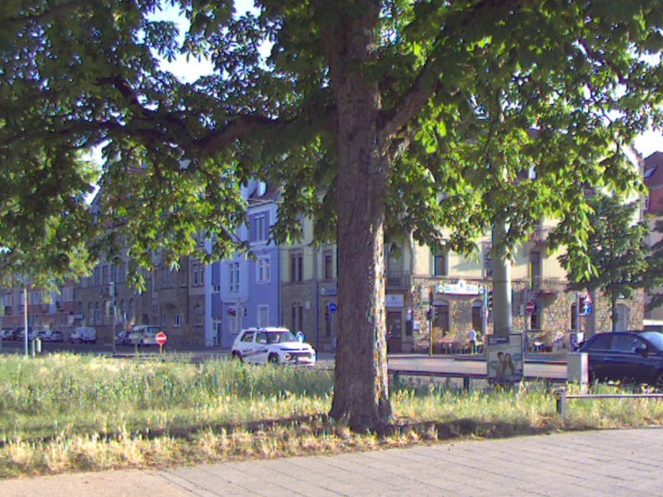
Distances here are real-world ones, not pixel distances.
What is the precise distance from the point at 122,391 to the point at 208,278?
6566cm

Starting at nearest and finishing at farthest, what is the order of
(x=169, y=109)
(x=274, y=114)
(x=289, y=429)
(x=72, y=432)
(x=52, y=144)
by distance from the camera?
(x=72, y=432), (x=289, y=429), (x=274, y=114), (x=169, y=109), (x=52, y=144)

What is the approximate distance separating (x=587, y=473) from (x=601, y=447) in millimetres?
1580

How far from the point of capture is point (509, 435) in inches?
382

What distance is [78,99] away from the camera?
39.8ft

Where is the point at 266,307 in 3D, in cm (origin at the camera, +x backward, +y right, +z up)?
(-6939, -528, -461)

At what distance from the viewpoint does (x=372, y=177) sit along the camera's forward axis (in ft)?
32.8

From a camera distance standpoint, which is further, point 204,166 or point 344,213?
point 204,166

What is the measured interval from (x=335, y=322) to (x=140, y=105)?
4.87 meters

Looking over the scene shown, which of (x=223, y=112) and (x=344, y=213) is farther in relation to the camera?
(x=223, y=112)

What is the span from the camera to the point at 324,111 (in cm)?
1071

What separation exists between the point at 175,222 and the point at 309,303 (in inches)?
1951

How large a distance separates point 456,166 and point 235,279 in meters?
60.0

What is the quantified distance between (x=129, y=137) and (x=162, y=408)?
545 cm

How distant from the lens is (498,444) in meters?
9.06

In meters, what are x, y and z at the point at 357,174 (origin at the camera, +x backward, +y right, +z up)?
(-9.99, 0.29, 0.80)

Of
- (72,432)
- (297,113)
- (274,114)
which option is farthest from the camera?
(274,114)

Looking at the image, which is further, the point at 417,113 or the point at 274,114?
the point at 274,114

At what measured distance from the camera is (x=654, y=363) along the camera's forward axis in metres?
20.1

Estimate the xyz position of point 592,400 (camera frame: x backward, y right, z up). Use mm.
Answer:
(-12746, 3842, -2159)

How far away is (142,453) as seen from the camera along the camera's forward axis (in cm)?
806

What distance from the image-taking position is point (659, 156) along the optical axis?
79.1 m

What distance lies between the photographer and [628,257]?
47.6 metres
